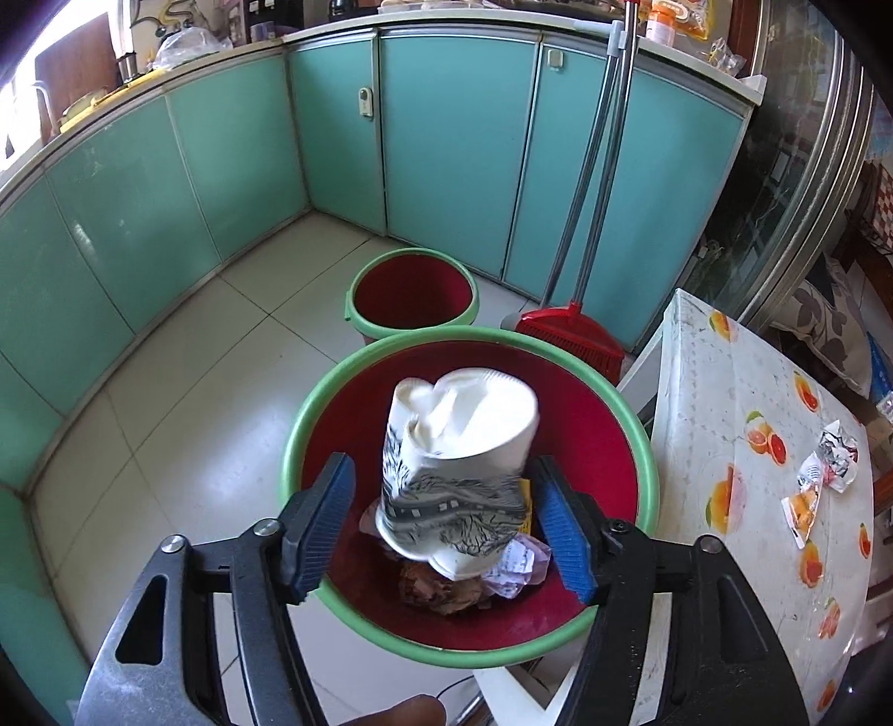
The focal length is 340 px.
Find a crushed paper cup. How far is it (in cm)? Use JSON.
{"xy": [455, 475], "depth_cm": 9.0}
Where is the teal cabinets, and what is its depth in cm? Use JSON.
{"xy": [457, 139], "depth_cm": 69.9}
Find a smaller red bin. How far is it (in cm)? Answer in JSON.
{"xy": [412, 292], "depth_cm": 74.8}
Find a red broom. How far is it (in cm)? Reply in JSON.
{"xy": [569, 329], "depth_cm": 68.6}
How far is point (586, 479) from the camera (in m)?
0.266
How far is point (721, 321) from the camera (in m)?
0.332
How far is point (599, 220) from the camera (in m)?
0.511
